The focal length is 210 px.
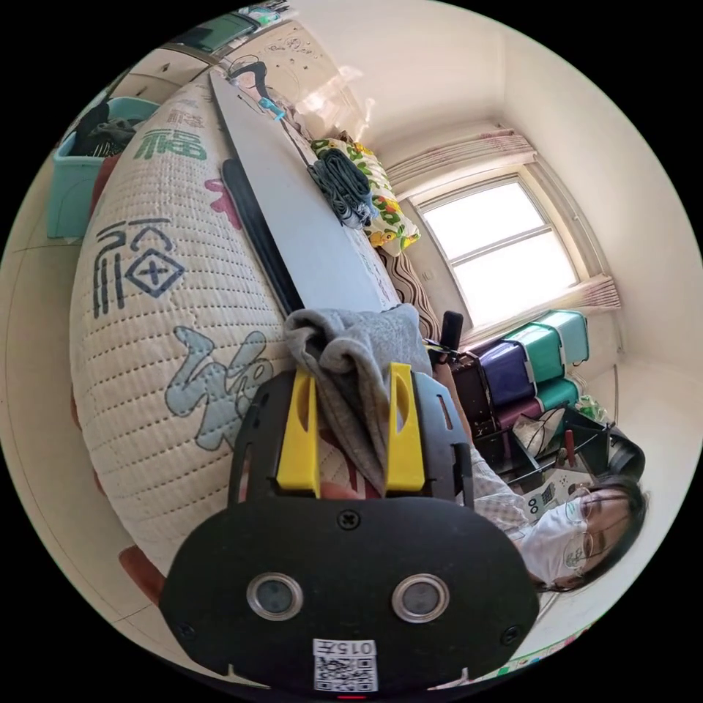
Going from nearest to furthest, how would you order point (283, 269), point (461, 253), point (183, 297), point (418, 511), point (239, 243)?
point (418, 511) < point (183, 297) < point (239, 243) < point (283, 269) < point (461, 253)

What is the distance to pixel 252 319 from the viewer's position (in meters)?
0.152

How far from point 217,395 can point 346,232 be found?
0.837 m

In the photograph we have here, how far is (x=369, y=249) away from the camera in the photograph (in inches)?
44.84

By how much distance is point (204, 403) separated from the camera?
0.319ft

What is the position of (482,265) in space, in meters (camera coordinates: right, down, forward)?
(1.565, -1.119, 2.052)

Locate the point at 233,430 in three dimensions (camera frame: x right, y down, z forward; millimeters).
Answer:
(-71, 44, 106)

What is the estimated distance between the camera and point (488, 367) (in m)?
1.430

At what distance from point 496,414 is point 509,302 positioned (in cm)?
144.9

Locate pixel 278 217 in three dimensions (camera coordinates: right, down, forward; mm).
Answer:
(-104, -194, 234)

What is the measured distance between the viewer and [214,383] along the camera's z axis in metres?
0.106

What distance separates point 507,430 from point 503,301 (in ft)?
5.154

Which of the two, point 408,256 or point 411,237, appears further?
point 408,256

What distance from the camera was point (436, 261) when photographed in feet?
6.716

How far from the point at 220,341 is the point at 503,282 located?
110.52 inches

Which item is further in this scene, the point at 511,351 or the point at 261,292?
the point at 511,351

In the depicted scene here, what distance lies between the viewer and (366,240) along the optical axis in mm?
1239

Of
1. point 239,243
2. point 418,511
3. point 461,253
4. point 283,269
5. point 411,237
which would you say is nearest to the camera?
point 418,511

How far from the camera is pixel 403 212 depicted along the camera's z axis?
2.017 m

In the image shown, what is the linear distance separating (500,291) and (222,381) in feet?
9.079

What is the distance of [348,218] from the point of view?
2.303 ft

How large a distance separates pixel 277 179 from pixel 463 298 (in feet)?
7.264

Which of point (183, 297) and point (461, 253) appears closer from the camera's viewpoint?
point (183, 297)
